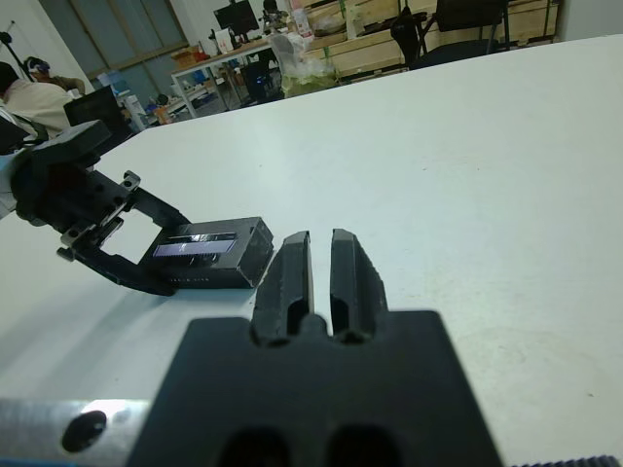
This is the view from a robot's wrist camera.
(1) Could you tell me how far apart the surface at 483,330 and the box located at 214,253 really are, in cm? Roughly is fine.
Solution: 19 cm
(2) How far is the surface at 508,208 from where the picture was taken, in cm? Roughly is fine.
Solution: 22 cm
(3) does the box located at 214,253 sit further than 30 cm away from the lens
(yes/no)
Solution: No
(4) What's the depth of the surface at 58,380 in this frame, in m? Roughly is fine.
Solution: 0.21 m
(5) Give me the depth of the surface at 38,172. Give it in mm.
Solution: 198 mm
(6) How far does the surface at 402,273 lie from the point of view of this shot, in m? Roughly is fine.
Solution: 0.20 m
